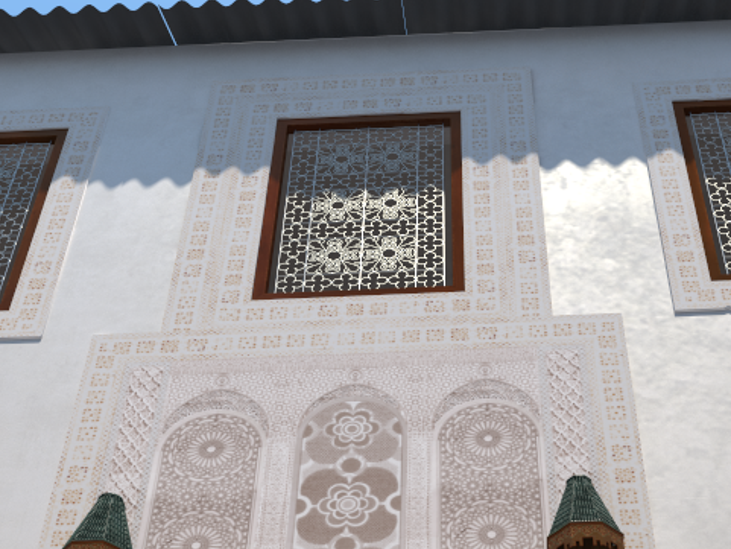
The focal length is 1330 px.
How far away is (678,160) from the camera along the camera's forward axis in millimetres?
4434

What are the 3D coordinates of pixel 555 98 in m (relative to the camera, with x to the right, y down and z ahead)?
(0.68, -0.62, 4.79)

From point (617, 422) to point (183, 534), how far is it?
119 cm

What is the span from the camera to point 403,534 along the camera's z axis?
3.32m

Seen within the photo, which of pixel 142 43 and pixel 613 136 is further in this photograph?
pixel 142 43

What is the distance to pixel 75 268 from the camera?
4.28m

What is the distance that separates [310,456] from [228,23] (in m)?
2.23

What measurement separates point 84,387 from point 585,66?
2215mm

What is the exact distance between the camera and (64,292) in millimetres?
4197

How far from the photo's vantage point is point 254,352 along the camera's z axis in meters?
3.90

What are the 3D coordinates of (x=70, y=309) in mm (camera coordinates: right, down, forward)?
(-891, 112, 4134)

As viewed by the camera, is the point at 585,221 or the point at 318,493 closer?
the point at 318,493

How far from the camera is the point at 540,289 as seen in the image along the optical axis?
4.00 m

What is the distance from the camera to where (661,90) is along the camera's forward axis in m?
4.76

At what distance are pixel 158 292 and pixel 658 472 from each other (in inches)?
64.8

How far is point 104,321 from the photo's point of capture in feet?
13.4

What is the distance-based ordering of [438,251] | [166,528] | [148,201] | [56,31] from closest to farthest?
[166,528] < [148,201] < [56,31] < [438,251]

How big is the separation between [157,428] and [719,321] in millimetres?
1634

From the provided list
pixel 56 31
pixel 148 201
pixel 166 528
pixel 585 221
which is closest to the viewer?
pixel 166 528

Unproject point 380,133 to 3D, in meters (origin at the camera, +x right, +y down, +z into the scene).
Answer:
(0.06, -0.50, 4.85)

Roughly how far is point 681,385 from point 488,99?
1.54 m

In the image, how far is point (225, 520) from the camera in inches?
134

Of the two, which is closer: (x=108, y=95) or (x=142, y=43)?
(x=108, y=95)
